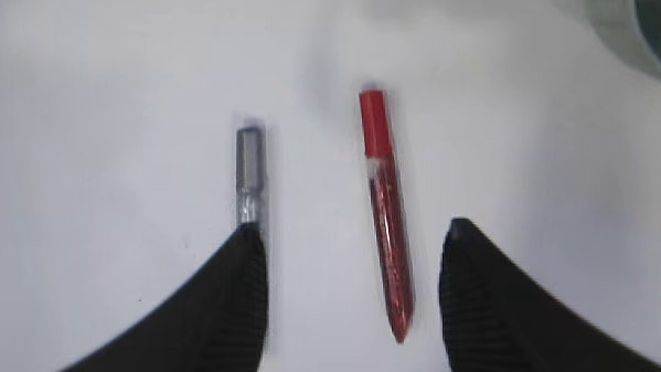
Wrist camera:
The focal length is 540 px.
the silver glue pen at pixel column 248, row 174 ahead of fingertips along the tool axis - 13.5 centimetres
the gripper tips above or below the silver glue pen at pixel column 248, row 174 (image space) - below
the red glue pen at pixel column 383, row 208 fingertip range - 14.1 centimetres
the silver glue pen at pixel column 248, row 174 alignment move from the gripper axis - 4.8 centimetres left, 6.2 centimetres down
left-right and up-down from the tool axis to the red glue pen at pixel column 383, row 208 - 1.8 centimetres right, 7.2 centimetres down
